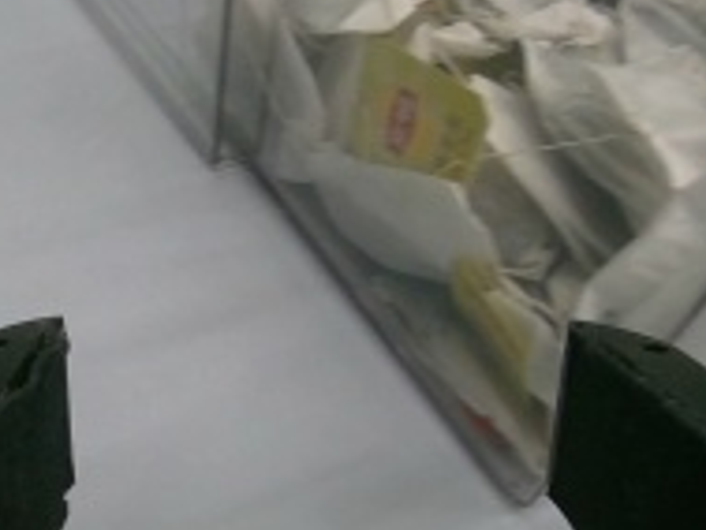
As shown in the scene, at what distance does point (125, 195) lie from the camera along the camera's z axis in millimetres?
218

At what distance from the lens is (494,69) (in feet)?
0.58

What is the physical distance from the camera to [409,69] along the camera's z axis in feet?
0.56

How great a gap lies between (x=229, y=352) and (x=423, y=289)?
0.05 meters

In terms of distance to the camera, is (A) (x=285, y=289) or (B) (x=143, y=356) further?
(A) (x=285, y=289)

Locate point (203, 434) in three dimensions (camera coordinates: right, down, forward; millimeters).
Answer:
(-32, 37, 170)

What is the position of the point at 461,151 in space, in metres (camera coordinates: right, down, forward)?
(0.020, -0.022, 0.164)

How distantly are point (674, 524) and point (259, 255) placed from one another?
14.8 centimetres

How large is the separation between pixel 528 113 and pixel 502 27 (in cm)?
3.6

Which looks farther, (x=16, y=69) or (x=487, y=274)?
(x=16, y=69)

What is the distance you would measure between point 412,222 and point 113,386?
0.07 m

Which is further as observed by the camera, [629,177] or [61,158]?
[61,158]

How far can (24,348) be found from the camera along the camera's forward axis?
80 millimetres

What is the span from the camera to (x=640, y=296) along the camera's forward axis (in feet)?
0.48

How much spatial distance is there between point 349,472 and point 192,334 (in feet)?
0.16

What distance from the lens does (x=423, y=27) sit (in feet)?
0.61

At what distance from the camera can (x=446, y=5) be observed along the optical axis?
0.625 feet

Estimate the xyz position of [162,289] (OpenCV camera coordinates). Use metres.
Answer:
(-0.048, 0.006, 0.197)

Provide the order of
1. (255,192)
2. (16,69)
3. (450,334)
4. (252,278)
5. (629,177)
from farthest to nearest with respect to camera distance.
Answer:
(16,69), (255,192), (252,278), (450,334), (629,177)

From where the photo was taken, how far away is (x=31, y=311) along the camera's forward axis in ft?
0.60

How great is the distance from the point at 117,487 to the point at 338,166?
0.290 feet

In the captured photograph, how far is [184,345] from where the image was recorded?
0.19m

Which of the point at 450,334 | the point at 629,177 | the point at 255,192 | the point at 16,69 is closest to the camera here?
the point at 629,177
